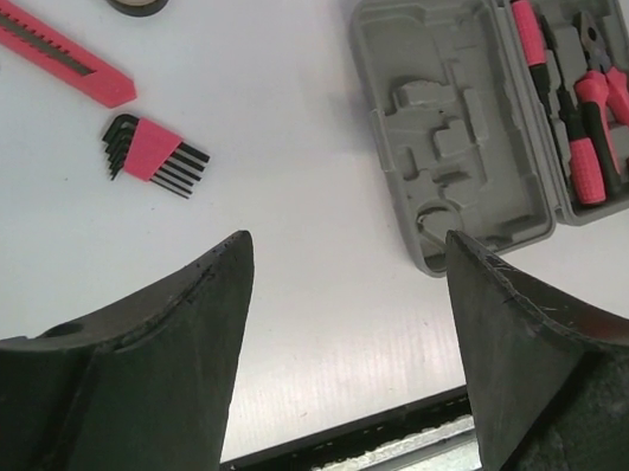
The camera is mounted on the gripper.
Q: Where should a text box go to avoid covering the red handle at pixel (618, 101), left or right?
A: Left.
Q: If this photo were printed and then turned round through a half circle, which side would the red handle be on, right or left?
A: Left.
